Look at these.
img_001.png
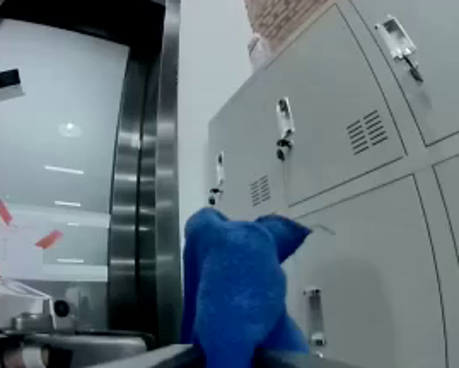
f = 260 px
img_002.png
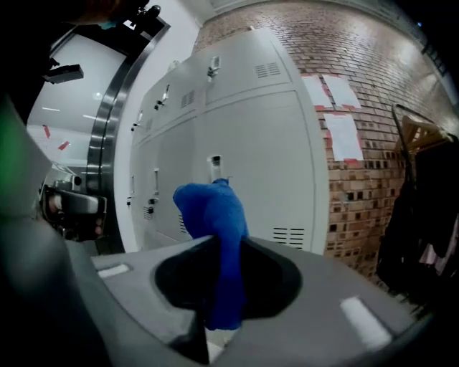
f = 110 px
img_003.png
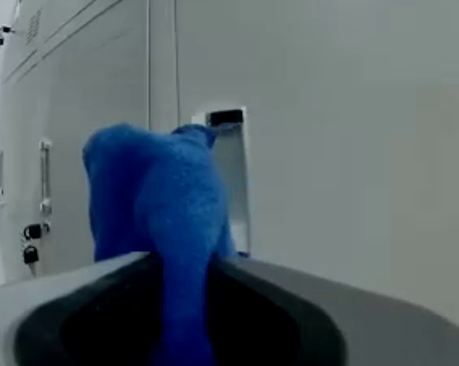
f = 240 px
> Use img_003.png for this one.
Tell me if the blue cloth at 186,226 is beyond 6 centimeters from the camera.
yes
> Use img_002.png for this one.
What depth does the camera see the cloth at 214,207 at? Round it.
11 centimeters
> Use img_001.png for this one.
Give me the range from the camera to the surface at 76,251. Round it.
74 centimeters
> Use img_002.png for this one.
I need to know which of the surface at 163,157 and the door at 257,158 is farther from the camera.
the surface at 163,157
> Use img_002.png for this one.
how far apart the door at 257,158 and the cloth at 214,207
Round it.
17 centimeters
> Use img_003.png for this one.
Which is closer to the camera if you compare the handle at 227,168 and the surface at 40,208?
the handle at 227,168
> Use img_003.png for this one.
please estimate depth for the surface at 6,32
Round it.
39 centimeters
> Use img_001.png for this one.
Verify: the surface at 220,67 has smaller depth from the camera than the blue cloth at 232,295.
no
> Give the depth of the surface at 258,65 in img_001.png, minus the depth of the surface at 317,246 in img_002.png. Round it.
57 centimeters
